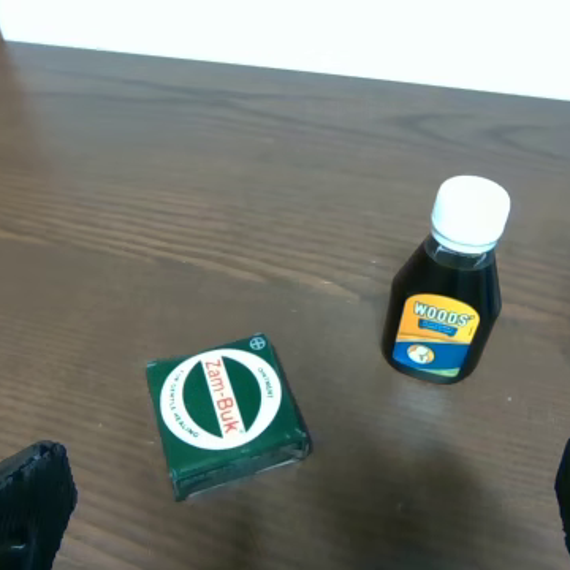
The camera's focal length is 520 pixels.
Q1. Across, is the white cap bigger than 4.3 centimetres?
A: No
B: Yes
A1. A

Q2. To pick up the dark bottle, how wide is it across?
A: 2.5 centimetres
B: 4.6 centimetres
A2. B

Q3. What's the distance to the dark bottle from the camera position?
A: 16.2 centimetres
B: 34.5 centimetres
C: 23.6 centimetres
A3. C

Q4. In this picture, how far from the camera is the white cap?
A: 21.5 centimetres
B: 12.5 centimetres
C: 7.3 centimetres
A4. A

